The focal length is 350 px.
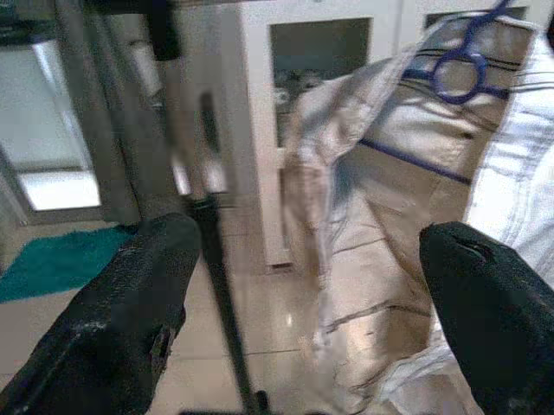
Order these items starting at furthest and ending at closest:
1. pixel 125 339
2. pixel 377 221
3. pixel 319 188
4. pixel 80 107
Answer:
pixel 80 107
pixel 377 221
pixel 319 188
pixel 125 339

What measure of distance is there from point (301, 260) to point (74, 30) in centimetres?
90.7

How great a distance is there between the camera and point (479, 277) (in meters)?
0.074

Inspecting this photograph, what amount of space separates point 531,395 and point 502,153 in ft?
0.706

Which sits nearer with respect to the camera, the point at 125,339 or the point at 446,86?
the point at 125,339

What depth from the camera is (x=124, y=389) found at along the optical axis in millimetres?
63

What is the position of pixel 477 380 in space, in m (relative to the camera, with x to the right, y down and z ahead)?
(0.041, 0.037, 0.074)

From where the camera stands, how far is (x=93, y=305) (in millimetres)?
61

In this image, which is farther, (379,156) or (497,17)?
(379,156)

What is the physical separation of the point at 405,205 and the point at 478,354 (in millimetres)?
324

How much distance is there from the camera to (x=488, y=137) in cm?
28.0

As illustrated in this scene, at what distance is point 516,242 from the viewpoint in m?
0.239

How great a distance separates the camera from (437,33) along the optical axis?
10.42 inches

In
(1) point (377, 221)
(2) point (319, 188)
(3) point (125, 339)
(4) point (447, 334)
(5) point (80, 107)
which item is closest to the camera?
(3) point (125, 339)

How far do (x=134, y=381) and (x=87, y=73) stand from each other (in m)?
1.096

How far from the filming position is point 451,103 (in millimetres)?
283

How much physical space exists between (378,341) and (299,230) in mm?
199

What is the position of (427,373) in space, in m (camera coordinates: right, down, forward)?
(0.124, 0.144, 0.302)

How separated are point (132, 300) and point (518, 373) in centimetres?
7.0

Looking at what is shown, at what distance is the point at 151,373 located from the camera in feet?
0.230

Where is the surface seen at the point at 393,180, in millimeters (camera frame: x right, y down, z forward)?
(116, -28, 369)

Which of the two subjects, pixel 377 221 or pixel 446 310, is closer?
pixel 446 310

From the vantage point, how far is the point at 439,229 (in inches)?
3.68
